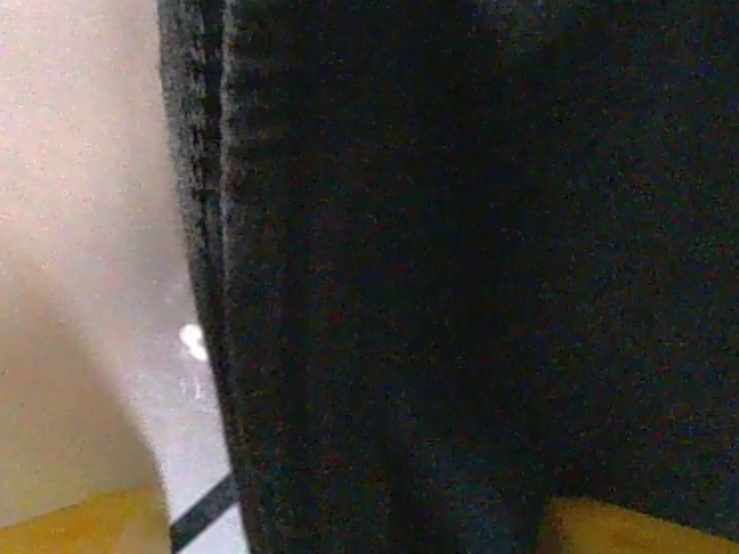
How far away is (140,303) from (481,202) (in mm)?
37

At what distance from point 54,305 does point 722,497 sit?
0.312 feet

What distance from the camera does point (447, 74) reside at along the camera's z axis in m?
0.077

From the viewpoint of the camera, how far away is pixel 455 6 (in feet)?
0.242

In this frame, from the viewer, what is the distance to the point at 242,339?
0.251 ft

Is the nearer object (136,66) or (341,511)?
(136,66)

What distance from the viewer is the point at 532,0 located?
0.246 ft

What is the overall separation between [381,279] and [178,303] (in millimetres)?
21

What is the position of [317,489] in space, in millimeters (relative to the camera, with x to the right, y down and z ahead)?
(-6, 23, 88)

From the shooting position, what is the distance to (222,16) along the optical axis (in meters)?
0.063

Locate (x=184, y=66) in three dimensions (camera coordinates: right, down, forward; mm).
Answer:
(-16, -18, 65)

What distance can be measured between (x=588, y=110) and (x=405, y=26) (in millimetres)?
23

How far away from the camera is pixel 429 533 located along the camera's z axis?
3.92 inches

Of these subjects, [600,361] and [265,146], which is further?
[600,361]

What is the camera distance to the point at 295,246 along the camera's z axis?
7.4cm

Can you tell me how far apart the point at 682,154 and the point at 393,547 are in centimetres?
5.7

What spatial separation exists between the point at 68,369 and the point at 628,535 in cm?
6.0

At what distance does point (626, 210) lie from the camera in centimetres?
8.9

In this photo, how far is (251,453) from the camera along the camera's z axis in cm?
8.3

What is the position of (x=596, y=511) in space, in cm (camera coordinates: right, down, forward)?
(2.4, 2.5, 8.6)

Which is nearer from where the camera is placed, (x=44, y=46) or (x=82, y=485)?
(x=44, y=46)
